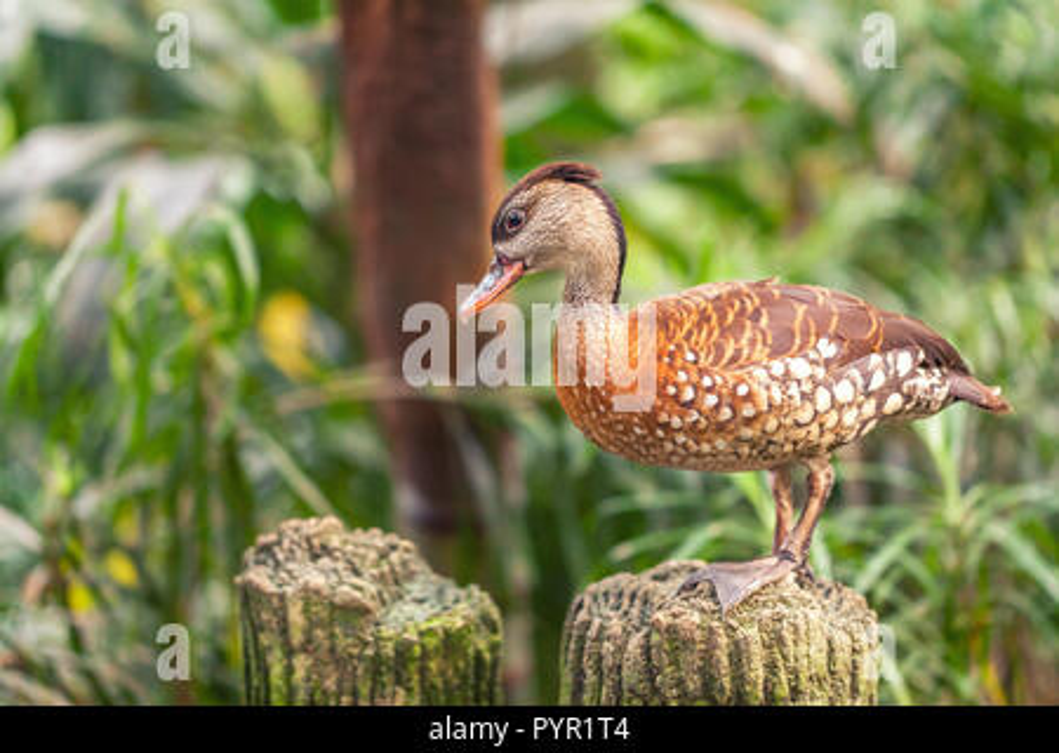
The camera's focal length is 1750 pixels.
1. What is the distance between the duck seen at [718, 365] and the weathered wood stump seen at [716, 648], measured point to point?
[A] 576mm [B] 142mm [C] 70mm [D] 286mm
[B]
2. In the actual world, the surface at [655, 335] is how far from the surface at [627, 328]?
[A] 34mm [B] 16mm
[B]
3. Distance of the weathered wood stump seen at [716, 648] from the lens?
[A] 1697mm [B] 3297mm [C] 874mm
[C]
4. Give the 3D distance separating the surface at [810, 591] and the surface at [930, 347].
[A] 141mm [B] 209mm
[A]
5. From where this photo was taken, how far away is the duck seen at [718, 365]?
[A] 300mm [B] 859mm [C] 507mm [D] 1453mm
[B]
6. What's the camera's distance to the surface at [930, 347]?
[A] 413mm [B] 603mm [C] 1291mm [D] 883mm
[D]
